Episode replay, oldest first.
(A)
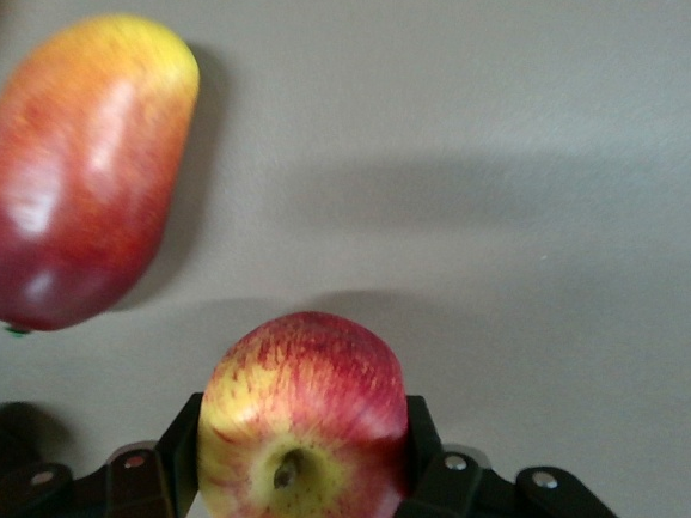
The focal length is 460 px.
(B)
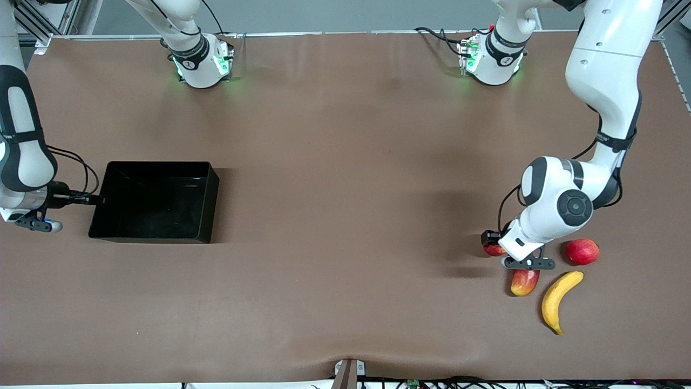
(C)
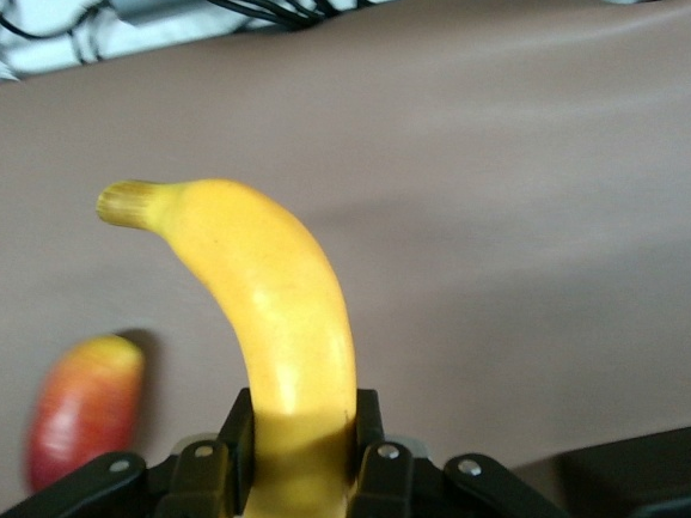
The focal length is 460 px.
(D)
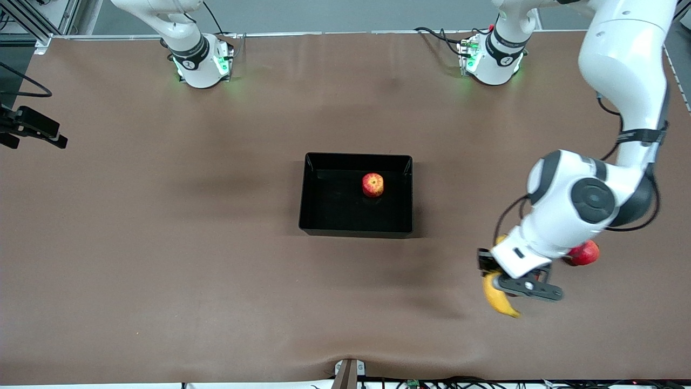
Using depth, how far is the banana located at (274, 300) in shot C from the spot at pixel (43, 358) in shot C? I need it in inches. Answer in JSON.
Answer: {"estimate_in": 12.3}
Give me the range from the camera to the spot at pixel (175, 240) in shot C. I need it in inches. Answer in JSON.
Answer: {"estimate_in": 5.7}
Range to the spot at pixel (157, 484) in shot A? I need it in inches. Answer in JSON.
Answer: {"estimate_in": 4.0}
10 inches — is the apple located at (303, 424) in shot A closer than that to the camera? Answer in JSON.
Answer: {"estimate": true}
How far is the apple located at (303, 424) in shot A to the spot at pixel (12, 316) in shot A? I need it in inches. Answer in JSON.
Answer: {"estimate_in": 4.4}
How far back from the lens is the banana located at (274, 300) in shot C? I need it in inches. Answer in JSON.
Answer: {"estimate_in": 5.2}
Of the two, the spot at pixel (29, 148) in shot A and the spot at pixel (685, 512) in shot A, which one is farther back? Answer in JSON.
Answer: {"estimate": "spot at pixel (685, 512) in shot A"}
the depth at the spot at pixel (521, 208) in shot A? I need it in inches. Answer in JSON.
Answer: {"estimate_in": 8.1}
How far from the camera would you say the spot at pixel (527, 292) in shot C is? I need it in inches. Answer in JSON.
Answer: {"estimate_in": 14.7}
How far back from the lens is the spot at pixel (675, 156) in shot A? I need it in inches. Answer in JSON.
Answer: {"estimate_in": 8.1}
